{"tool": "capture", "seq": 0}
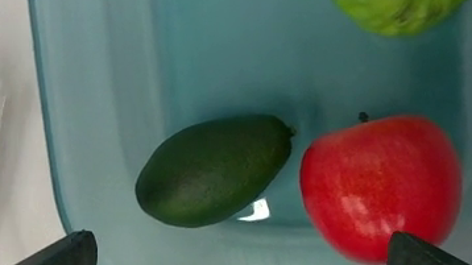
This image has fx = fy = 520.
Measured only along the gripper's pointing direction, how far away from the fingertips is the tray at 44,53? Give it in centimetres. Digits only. 15.2
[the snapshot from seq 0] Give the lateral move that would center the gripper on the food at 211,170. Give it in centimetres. 1.6 left
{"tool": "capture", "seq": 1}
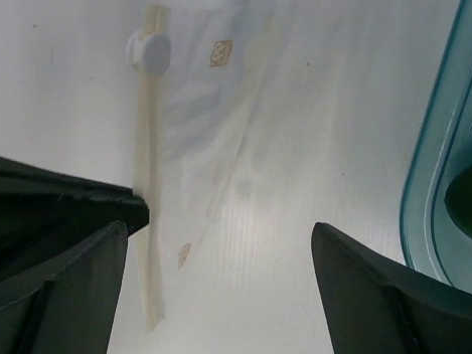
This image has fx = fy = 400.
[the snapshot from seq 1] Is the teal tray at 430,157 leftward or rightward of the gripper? right
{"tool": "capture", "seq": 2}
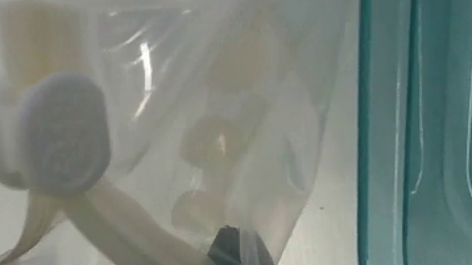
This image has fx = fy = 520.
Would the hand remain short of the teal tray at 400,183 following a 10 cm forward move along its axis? No.
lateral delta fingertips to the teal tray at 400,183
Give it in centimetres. 7.1 right
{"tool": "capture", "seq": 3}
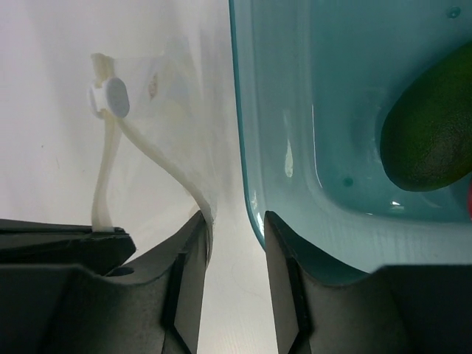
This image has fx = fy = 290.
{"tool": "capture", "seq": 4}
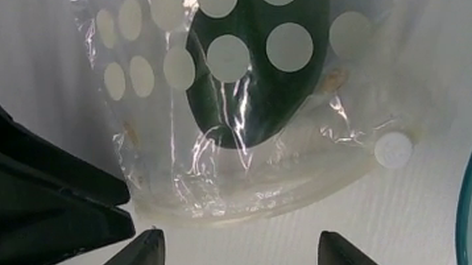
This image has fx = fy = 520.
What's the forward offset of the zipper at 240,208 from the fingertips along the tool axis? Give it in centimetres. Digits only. 8.8
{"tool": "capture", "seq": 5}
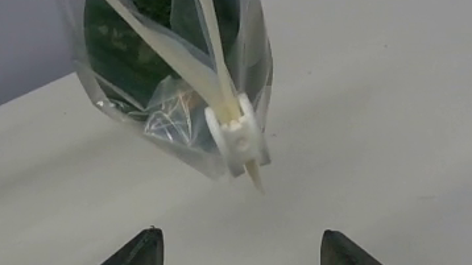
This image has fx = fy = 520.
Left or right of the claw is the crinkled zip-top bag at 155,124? left
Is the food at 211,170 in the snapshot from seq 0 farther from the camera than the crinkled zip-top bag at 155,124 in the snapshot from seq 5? Yes.
